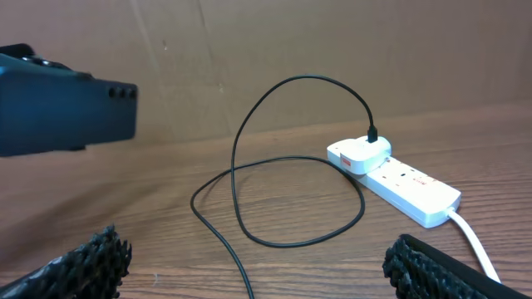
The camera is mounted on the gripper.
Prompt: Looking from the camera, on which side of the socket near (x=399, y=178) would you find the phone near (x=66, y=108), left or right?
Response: left

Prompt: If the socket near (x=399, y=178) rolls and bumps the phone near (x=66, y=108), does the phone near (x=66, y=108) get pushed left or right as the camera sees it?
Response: left

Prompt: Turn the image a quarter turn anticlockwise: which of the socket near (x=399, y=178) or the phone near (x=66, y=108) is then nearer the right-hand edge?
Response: the socket

